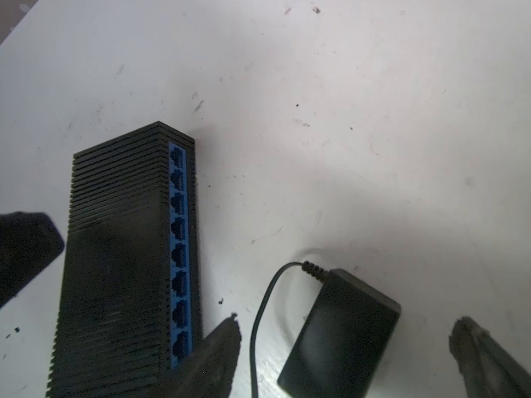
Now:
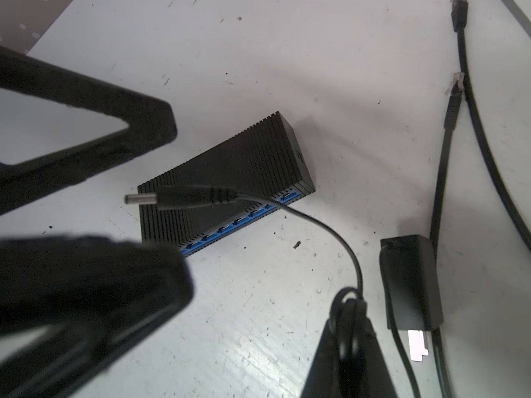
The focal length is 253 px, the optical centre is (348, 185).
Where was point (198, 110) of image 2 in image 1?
[249, 165]
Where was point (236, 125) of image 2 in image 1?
[316, 205]
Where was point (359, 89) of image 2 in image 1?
out of view
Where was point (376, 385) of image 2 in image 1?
on the gripper
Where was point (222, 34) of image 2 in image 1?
[288, 34]
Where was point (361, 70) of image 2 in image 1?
out of view
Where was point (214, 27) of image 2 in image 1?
[275, 22]
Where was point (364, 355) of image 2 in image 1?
on the gripper
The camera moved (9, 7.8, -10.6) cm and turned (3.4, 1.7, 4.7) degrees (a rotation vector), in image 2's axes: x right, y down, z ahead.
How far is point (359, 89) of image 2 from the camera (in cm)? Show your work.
In image 1: out of view, so can't triangulate
Estimated depth ≈ 23.5 cm
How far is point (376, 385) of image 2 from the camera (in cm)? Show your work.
In image 1: it moves with the camera, so can't triangulate
Estimated depth ≈ 6.4 cm
